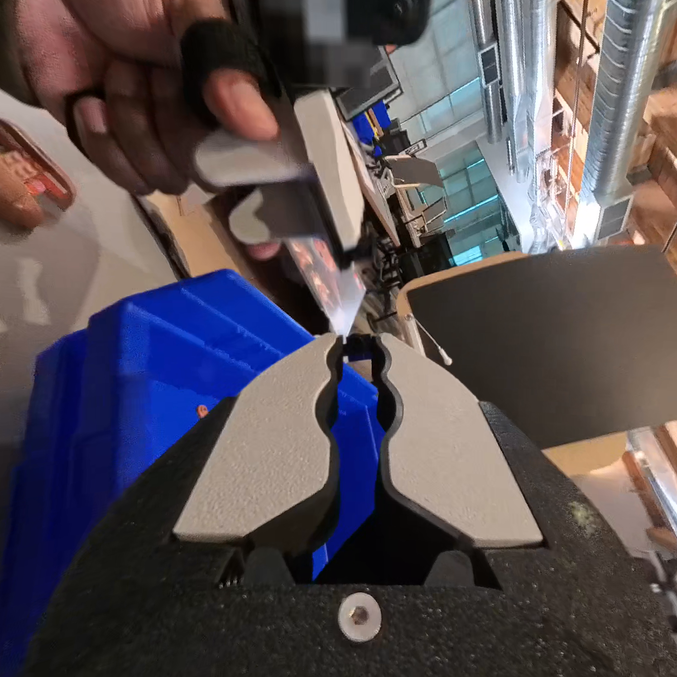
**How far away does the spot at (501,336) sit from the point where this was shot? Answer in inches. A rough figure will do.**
Maybe 21 in.

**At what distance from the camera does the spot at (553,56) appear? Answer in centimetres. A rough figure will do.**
About 479 cm from the camera.

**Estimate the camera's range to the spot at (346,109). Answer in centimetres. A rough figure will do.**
Depth: 195 cm.

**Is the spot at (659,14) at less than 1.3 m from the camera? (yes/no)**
no

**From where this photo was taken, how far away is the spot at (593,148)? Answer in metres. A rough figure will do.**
Somewhere near 3.49 m.

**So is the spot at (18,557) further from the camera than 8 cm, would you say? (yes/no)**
yes

